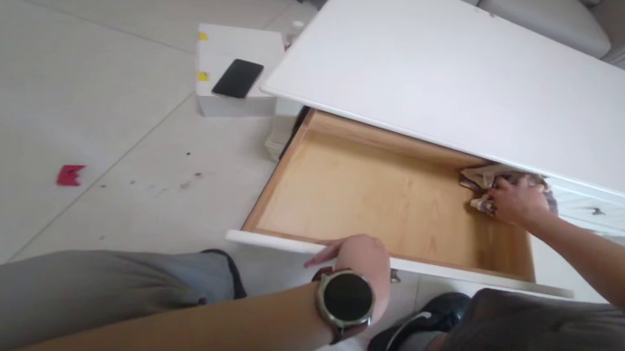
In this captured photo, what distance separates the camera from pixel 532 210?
41.1cm

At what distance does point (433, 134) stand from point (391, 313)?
1.983ft

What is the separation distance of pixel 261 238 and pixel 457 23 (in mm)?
770

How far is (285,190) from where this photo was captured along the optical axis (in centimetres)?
55.7

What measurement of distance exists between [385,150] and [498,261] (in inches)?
15.25

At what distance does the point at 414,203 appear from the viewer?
22.88 inches

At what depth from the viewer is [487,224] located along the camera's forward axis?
0.59 m

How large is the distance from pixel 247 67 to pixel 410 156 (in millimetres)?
528

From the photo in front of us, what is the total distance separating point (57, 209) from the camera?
742 mm

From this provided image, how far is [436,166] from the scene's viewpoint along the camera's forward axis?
592 mm

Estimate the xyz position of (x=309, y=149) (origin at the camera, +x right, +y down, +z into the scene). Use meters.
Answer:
(-0.004, -0.071, 0.576)

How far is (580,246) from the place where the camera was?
1.003 ft

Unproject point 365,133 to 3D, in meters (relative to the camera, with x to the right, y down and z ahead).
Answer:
(0.109, -0.117, 0.570)

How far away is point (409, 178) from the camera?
59.0 cm

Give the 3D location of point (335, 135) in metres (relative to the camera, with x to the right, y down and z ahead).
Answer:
(0.048, -0.110, 0.576)

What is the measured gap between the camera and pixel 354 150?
57.8 centimetres
